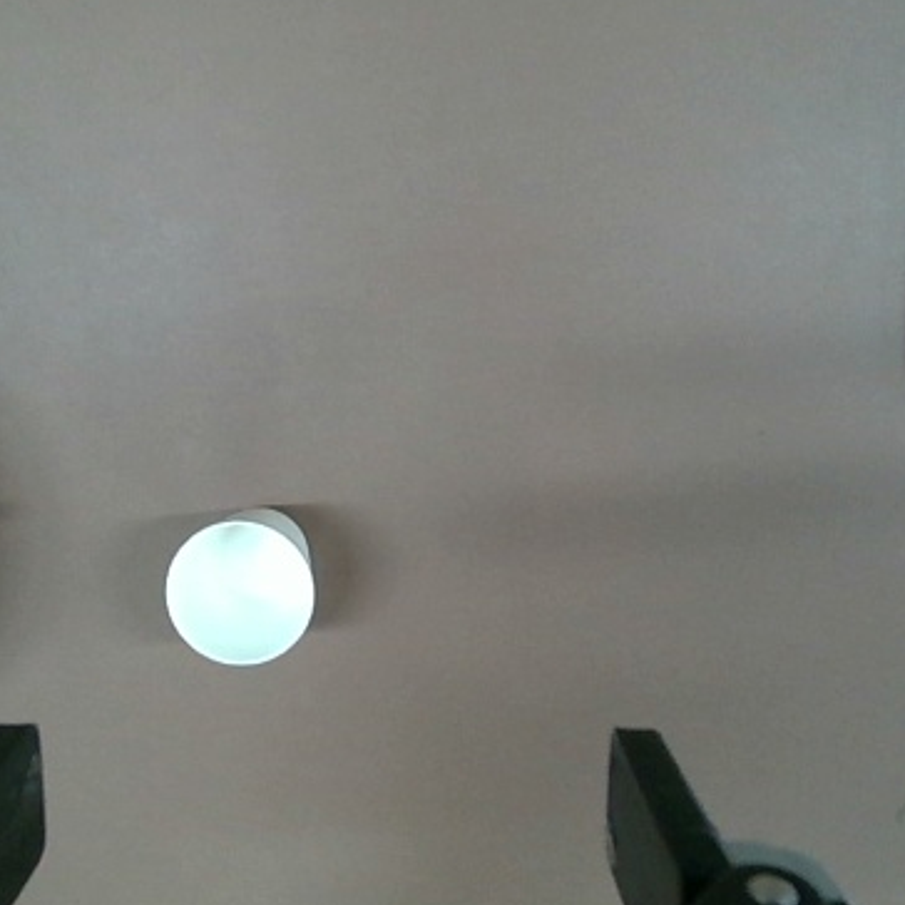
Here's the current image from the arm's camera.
How far should the jaws open to grab the white cup at (x=242, y=590)?
0.076 meters
Say the depth of the white cup at (x=242, y=590).
0.500 meters
